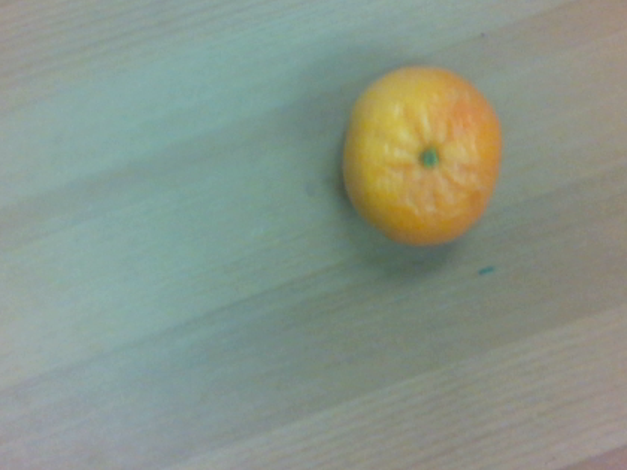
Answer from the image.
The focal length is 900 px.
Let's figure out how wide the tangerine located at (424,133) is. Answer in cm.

4.8

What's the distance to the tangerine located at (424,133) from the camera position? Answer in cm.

27.7

